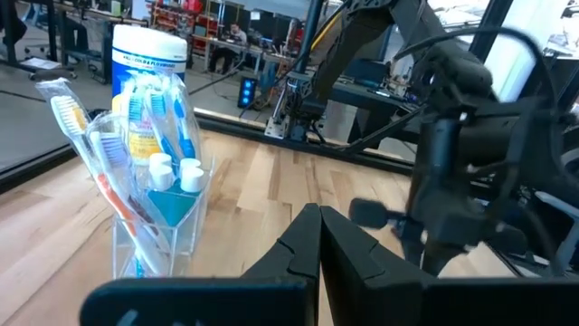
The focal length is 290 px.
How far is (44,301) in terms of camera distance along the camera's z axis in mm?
190

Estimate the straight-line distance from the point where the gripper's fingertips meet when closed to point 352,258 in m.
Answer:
0.04

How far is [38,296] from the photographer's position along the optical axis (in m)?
0.19

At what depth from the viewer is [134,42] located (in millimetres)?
269

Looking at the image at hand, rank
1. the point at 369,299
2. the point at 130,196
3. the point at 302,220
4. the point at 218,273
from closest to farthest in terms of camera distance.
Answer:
the point at 369,299 < the point at 302,220 < the point at 130,196 < the point at 218,273

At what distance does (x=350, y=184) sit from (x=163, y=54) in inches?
11.88

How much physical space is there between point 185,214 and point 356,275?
171 mm

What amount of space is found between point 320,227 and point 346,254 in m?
0.02

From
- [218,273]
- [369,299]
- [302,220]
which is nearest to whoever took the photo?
[369,299]

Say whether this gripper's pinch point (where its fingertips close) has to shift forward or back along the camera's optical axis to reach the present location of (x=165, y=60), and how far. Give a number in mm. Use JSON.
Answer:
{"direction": "forward", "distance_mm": 172}

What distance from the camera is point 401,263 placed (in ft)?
0.21

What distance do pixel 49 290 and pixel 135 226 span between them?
0.298 ft

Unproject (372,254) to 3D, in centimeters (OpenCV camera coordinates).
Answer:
(1.9, 2.1, 6.8)

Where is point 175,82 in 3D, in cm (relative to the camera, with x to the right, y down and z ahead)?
(-8.1, -5.8, 20.5)

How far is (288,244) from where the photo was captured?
0.07m

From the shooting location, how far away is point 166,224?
0.20m

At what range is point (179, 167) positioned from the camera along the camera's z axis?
23.1cm

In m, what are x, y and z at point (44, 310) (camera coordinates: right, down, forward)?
(-0.158, 0.093, 0.186)

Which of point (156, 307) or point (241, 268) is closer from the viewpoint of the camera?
point (156, 307)

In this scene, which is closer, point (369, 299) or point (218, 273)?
point (369, 299)

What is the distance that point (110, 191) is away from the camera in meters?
0.16

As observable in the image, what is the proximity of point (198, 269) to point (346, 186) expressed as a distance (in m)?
0.26

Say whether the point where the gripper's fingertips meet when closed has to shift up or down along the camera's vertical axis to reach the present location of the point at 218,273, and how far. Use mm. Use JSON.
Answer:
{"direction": "down", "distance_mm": 71}

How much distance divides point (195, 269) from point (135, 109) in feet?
0.44

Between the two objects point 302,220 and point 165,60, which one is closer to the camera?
point 302,220

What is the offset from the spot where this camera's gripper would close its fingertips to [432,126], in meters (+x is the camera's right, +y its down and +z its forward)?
(0.125, -0.057, 0.171)

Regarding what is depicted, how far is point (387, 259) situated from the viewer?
0.216 feet
